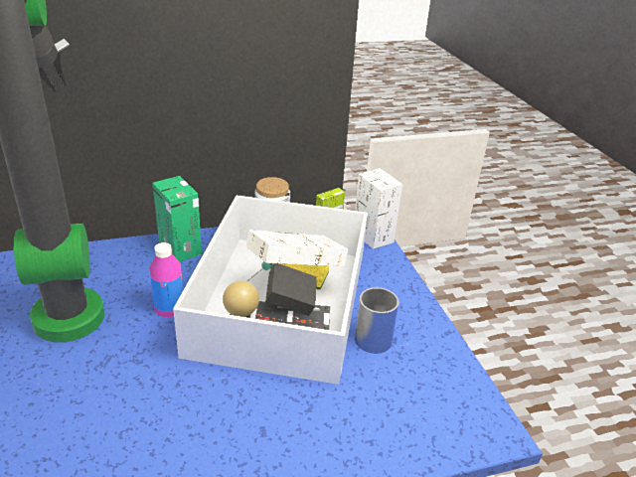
What's the distance to the bottle at pixel <165, 280> from the camera position? A rough figure will do. Say it as you would aloud.
one hundred sixteen centimetres
Order the box at pixel <291, 289> and the spot at pixel <381, 279> by distance to the camera: which is closest?
the box at pixel <291, 289>
What distance is the spot at pixel <67, 325> from the camera at? A rough figure will do. Say it as you would aloud.
one hundred thirteen centimetres
How far is the ball at pixel <240, 298> from me, looking through this camera? A rough figure will do. Say it as you would aloud.
one hundred seven centimetres
The mug at pixel <375, 323> is how far from the camera? A rough figure will do. Say it as you would aloud.
one hundred eleven centimetres
The spot at pixel <46, 298> or the spot at pixel <157, 202>: which one is nearer the camera?
the spot at pixel <46, 298>
